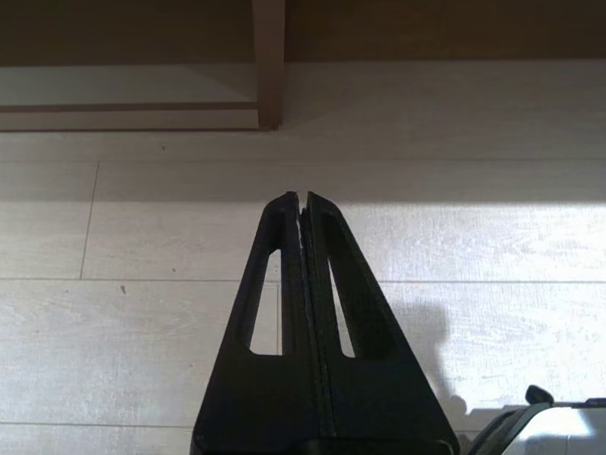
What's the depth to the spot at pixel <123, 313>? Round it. Roughly 26 inches from the viewpoint.
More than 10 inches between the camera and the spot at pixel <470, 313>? yes
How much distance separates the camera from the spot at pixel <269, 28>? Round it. Close to 23 inches.
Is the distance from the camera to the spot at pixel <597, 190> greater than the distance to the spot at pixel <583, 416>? yes
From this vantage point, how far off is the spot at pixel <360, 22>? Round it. Maybe 34 inches.
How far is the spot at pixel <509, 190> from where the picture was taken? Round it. Estimated at 30 inches.
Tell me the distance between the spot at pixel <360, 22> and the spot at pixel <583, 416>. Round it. approx 27 inches
